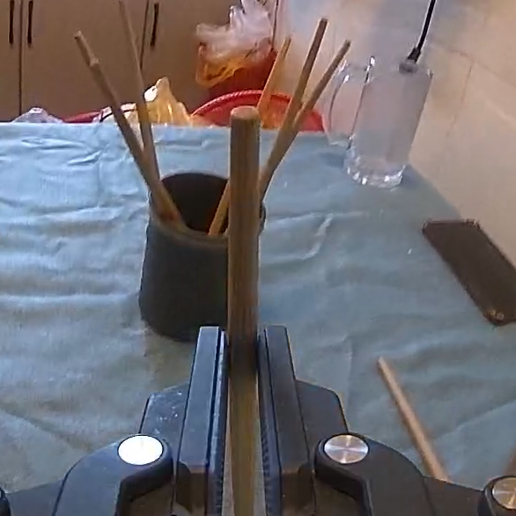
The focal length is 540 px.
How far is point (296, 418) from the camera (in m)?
0.092
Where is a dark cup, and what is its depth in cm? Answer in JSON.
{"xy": [186, 266], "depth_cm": 35.3}
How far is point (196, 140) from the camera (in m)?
0.685
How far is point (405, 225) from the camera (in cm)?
59.7
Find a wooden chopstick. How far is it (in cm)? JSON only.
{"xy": [161, 198], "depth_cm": 34.0}
